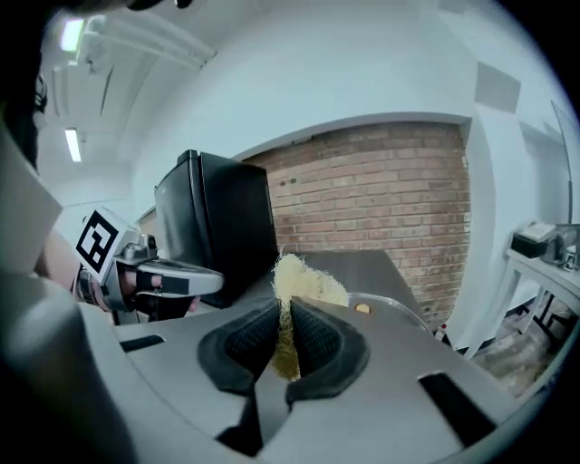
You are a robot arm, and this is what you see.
Query: Estimate how far from the lens the point at column 182, row 170 is. A rough figure will do.
Result: Approx. 31 cm
Query: the depth at the point at column 318, row 243? A rough figure will do.
Result: Approx. 81 cm
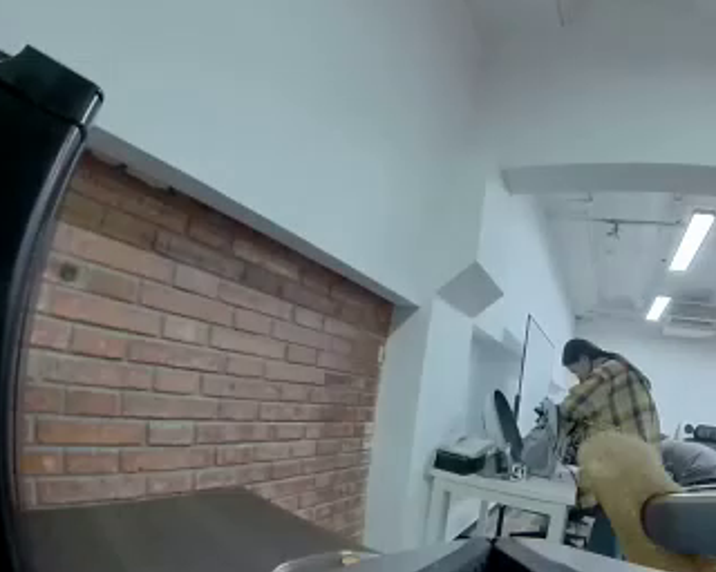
Query: Estimate how far from the lens the point at column 430, row 135 is. A rough figure will do.
Result: Approx. 142 cm
Query: the depth at the point at column 334, row 523? A rough figure will do.
Result: Approx. 109 cm
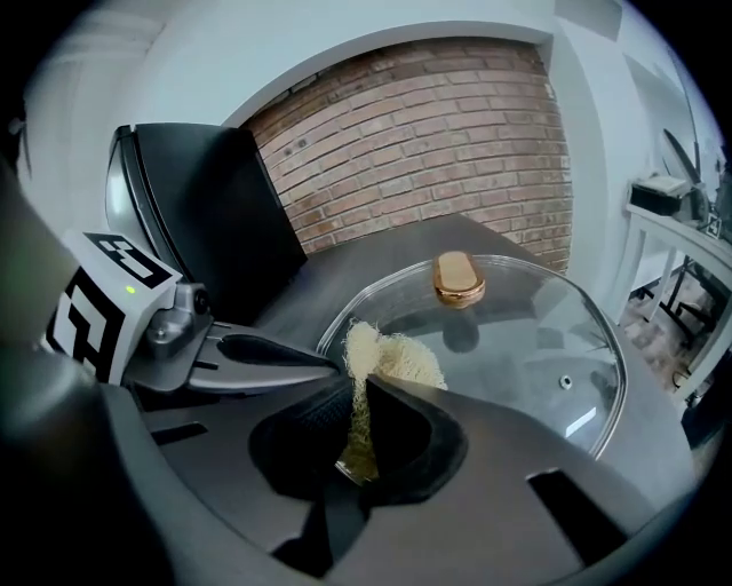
Query: Estimate how far from the lens the point at column 353, row 385 is. A rough figure will do.
Result: Approx. 10 cm
Query: the depth at the point at column 249, row 220? A rough figure will do.
Result: Approx. 36 cm
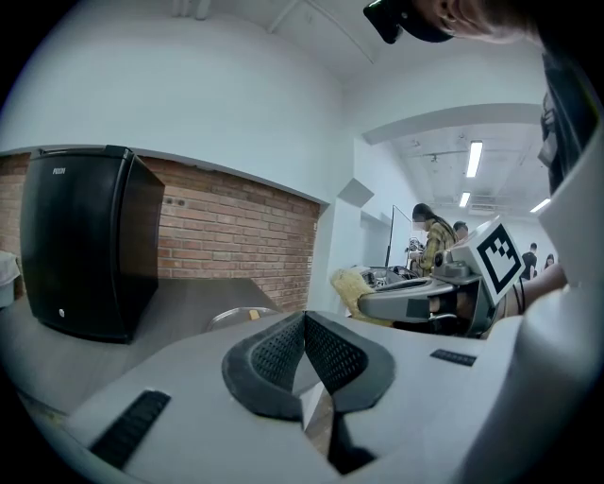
Query: Estimate how far from the lens the point at column 275, row 252 is. A rough figure will do.
Result: Approx. 108 cm
Query: the depth at the point at column 176, row 301? A rough figure will do.
Result: Approx. 46 cm
